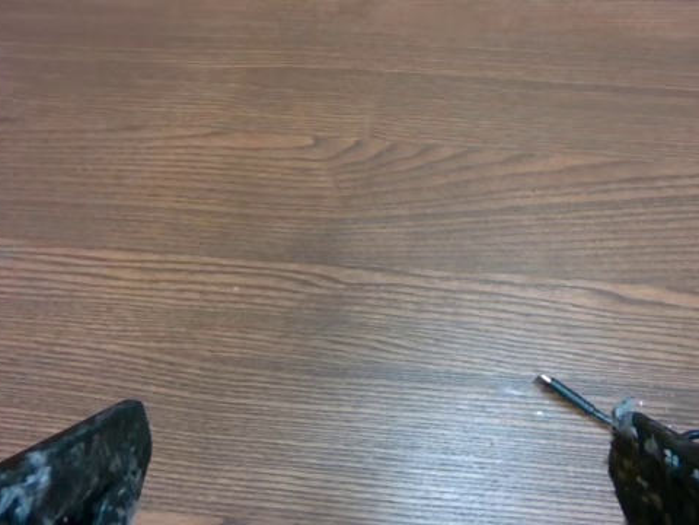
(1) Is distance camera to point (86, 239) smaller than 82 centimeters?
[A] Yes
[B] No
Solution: A
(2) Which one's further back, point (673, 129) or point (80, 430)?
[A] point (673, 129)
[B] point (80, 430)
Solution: A
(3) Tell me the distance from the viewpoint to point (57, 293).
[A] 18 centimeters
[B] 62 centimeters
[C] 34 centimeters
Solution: C
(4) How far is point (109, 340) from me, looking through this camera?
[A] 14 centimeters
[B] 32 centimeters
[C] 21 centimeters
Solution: B
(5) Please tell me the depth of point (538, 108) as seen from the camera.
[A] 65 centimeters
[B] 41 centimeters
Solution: B
